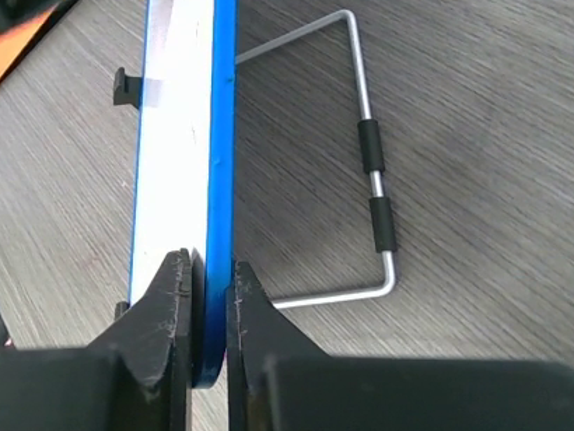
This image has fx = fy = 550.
Operator: Distance between pixel x=312, y=119 and pixel x=104, y=325 please
Give it in centimetres. Write numbers in words.
Robot: Twenty centimetres
Operator: Distance between pixel x=532, y=239 and pixel x=172, y=263 please
Give it in centimetres. Write numbers in words.
Robot: Seventeen centimetres
Operator: Distance between pixel x=472, y=413 and pixel x=30, y=107 please
Give it in centimetres. Write numbers in words.
Robot: Fifty centimetres
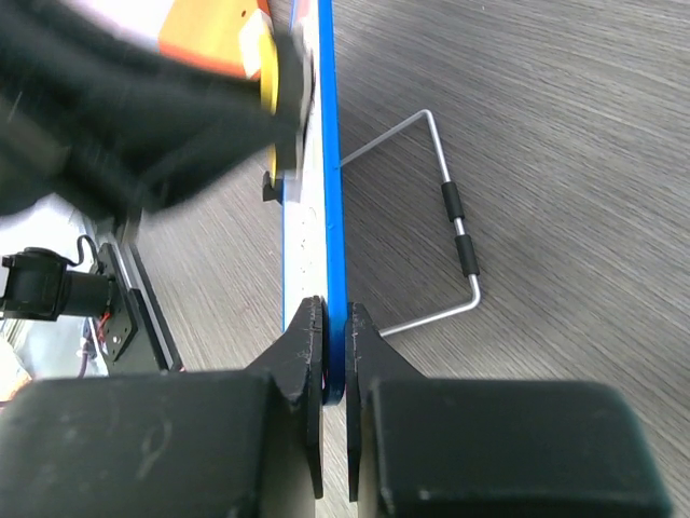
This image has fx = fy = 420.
Operator: Distance between pixel x=307, y=487 and pixel x=580, y=82 please
Give it in centimetres. Write numbers in words.
Robot: Twenty-seven centimetres
Operator: Distance between pixel x=525, y=37 and pixel x=250, y=168 please
Give it in centimetres. Write numbers in words.
Robot: Twenty-nine centimetres
Operator: Distance between pixel x=129, y=289 and pixel x=85, y=369 please
Give it in centimetres. Write numbers in words.
Robot: Sixteen centimetres
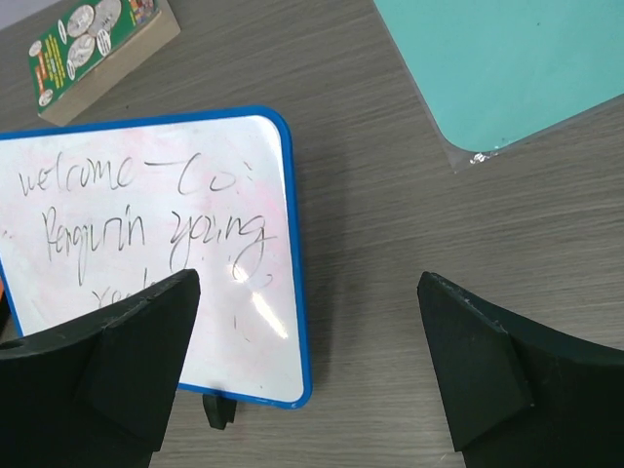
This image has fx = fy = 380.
Operator: Distance between pixel x=530, y=264 and pixel x=136, y=42 please
Give it in centimetres. Write numbers in words.
Robot: Forty-five centimetres
Operator: Distance between pixel x=535, y=108 and pixel x=338, y=391 please
Give it in centimetres. Write numbers in words.
Robot: Twenty-six centimetres
Operator: Distance between pixel x=332, y=365 and pixel x=367, y=188 please
Give it in centimetres. Write numbers in words.
Robot: Fifteen centimetres
